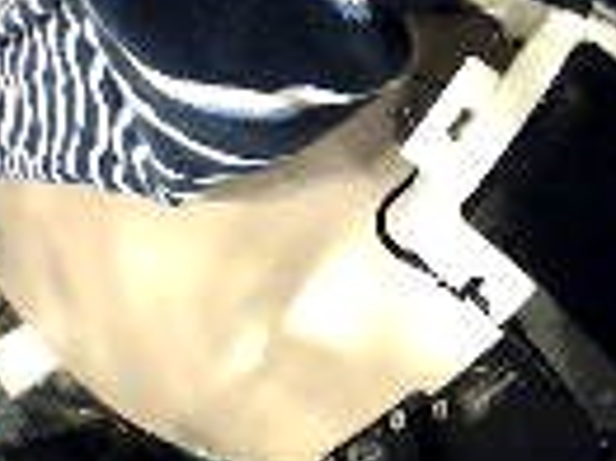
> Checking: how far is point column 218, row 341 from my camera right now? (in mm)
245 mm
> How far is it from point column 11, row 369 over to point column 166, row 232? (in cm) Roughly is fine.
47 cm
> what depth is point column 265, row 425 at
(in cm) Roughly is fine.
26 cm
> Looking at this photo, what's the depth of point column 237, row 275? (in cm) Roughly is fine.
22 cm
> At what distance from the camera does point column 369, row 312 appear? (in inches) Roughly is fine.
7 in
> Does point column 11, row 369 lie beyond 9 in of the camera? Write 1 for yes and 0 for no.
1
